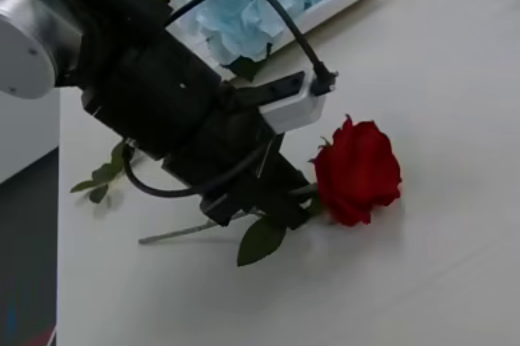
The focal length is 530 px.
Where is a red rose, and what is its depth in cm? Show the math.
Pixel: (360, 169)
Endpoints: (322, 201), (389, 143)
Size in the image = √((389 - 322)² + (201 - 143)²) = 89 px
True size ≈ 7.4 cm
Distance from the camera = focal length × true size / size in the image = 530 × 7.4 / 89 = 44.1 cm
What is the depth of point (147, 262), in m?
0.560
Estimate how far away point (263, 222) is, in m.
0.522
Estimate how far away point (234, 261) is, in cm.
50.6
